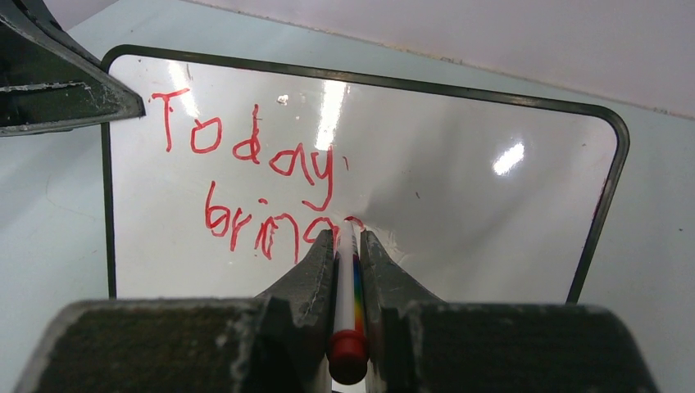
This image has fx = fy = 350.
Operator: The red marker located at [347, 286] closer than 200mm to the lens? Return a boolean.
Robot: true
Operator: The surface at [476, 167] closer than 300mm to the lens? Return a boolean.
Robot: true
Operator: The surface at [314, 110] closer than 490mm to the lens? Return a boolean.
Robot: true
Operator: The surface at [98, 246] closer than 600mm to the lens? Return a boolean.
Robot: true
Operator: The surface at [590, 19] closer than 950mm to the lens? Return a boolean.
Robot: true
